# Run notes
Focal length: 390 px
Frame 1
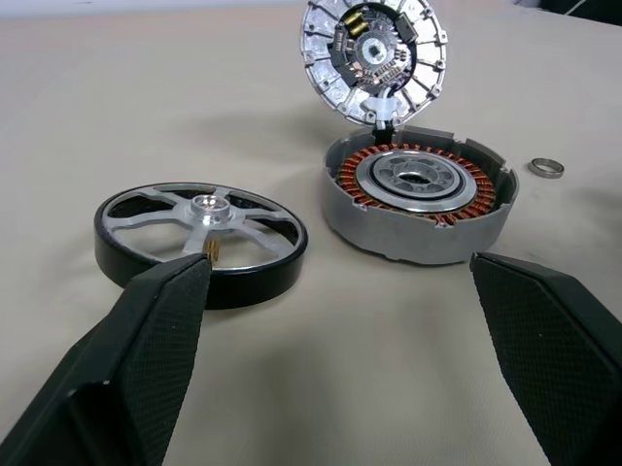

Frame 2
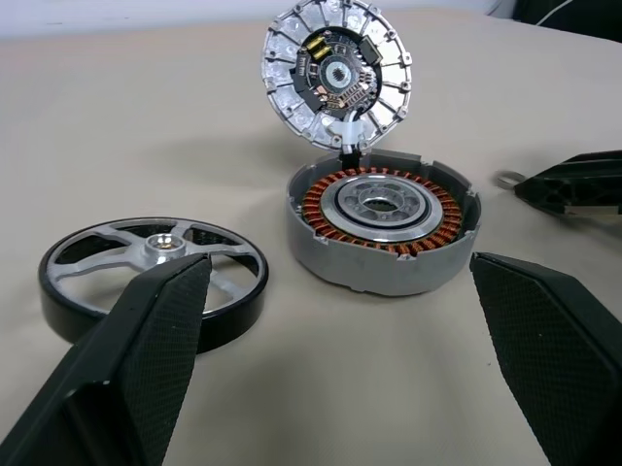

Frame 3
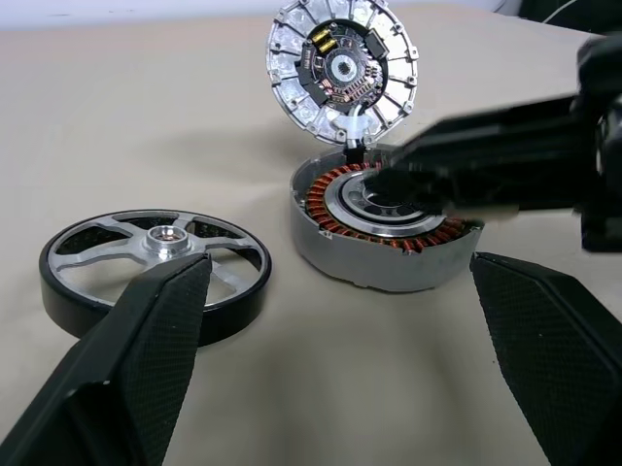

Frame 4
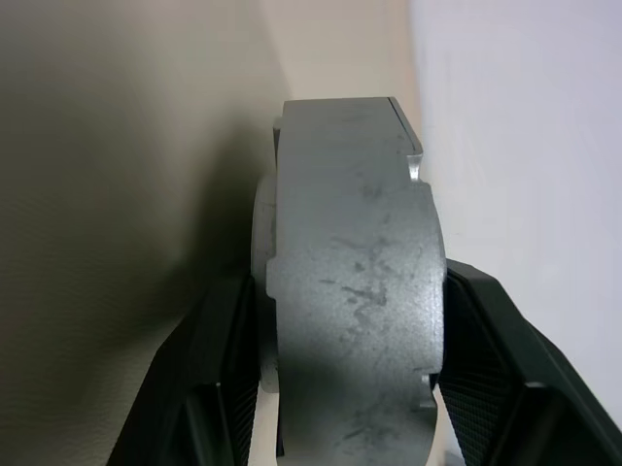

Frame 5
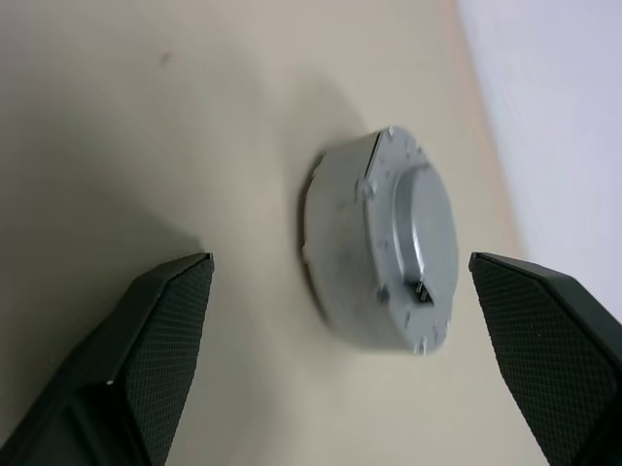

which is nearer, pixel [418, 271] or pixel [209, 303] pixel [209, 303]
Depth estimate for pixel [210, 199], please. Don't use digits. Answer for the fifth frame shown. eleven centimetres
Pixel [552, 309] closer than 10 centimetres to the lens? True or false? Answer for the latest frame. true
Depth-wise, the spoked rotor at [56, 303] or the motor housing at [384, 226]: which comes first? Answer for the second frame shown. the spoked rotor
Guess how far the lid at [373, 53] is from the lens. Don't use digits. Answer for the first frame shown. twenty-two centimetres
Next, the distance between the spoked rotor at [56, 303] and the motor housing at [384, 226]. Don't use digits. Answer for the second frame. thirteen centimetres
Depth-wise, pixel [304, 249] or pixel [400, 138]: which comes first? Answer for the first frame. pixel [304, 249]
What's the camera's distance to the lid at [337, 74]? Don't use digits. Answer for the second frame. twenty-two centimetres
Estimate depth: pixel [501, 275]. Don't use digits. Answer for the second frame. nine centimetres
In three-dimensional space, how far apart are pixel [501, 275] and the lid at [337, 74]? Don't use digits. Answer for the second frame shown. seventeen centimetres
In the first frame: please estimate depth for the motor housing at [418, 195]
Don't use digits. eighteen centimetres
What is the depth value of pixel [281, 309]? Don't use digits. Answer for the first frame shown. sixteen centimetres
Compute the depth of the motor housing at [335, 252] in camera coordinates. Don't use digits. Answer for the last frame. thirteen centimetres
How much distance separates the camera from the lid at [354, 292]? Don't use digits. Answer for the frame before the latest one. seven centimetres
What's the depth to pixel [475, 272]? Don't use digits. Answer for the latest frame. ten centimetres
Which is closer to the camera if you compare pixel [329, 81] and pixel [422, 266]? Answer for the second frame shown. pixel [422, 266]
